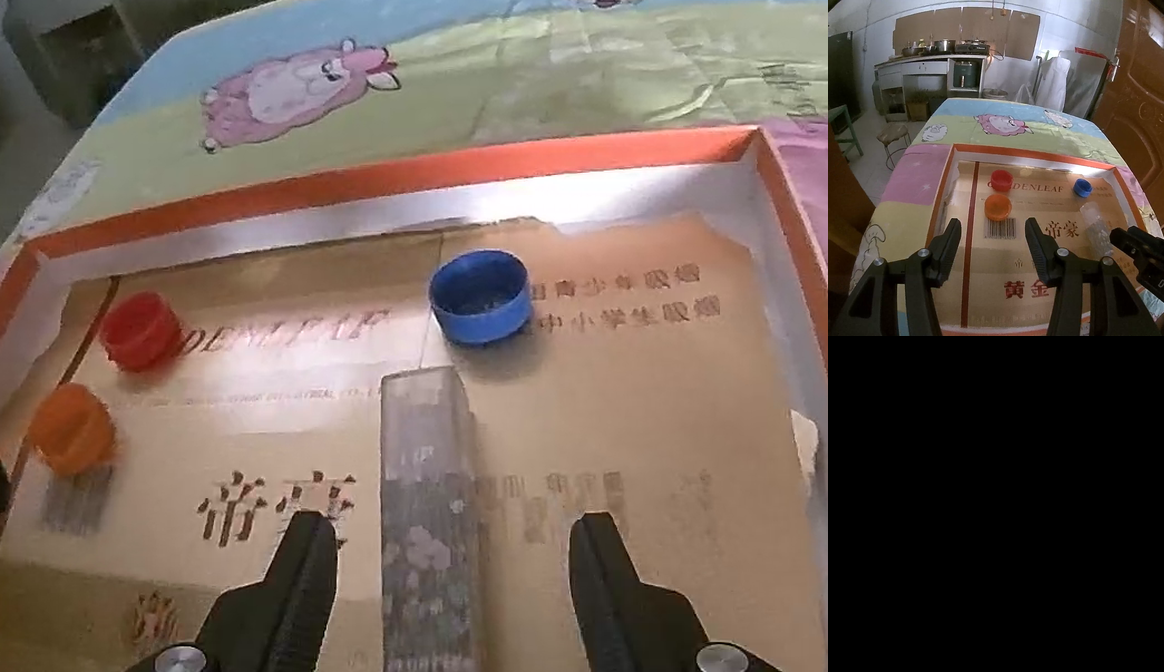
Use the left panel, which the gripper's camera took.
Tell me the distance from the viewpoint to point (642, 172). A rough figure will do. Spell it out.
Twenty-one centimetres

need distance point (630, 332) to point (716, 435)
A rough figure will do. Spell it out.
Four centimetres

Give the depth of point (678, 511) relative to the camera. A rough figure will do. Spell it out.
Fifteen centimetres

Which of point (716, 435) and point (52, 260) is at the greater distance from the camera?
Point (52, 260)

